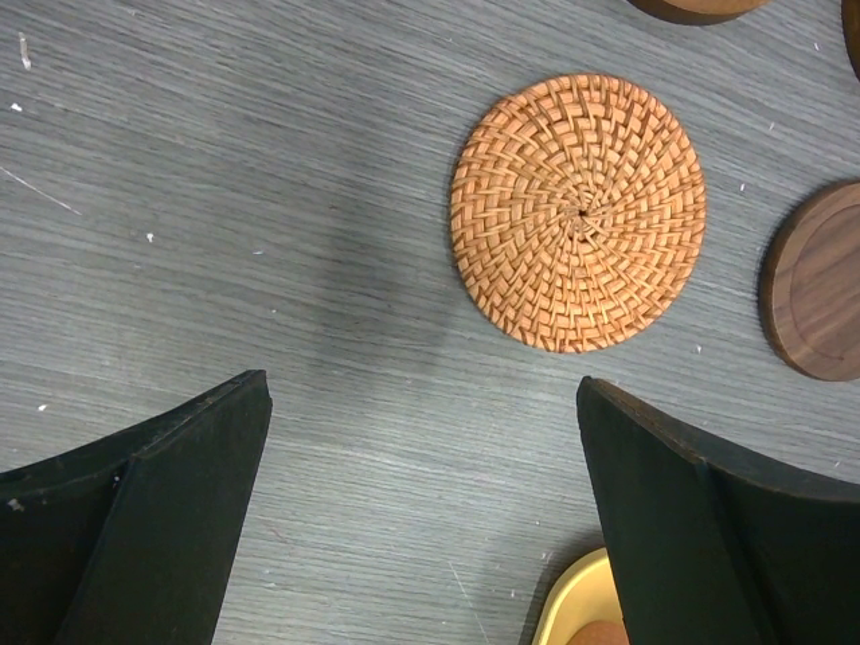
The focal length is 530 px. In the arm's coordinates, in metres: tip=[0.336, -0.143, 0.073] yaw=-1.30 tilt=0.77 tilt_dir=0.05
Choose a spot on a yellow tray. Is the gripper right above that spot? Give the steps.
Yellow tray: pixel (583, 597)
Going straight down, the gripper lands at: (393, 348)
Gap right in the picture: about 0.083 m
Gap up in the picture: about -0.111 m
Picture right, in the arm's axes = (cos(yaw), sin(yaw)) = (cos(-1.30), sin(-1.30)) = (0.267, -0.964)
Picture up, in the arm's axes = (-sin(yaw), cos(yaw)) = (0.964, 0.267)
Move = gap right * picture right + gap up * picture up = 0.083 * (0.267, -0.964) + (-0.111) * (0.964, 0.267) = (-0.085, -0.110) m
Goal = tip + move = (0.336, -0.143) + (-0.085, -0.110) = (0.251, -0.253) m
Distance to move = sqrt((-0.085)^2 + (-0.110)^2) = 0.139 m
Lined up (within 0.02 m)? 0.139 >= 0.02, so no
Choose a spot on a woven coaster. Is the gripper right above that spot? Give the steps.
Woven coaster: pixel (578, 191)
Going straight down, the gripper lands at: (393, 348)
Gap right in the picture: about 0.070 m
Gap up in the picture: about 0.062 m
Picture right, in the arm's axes = (cos(yaw), sin(yaw)) = (cos(-1.30), sin(-1.30)) = (0.267, -0.964)
Picture up, in the arm's axes = (-sin(yaw), cos(yaw)) = (0.964, 0.267)
Move = gap right * picture right + gap up * picture up = 0.070 * (0.267, -0.964) + 0.062 * (0.964, 0.267) = (0.078, -0.051) m
Goal = tip + move = (0.336, -0.143) + (0.078, -0.051) = (0.414, -0.194) m
Distance to move = sqrt(0.078^2 + (-0.051)^2) = 0.093 m
Lined up (within 0.02 m)? 0.093 >= 0.02, so no
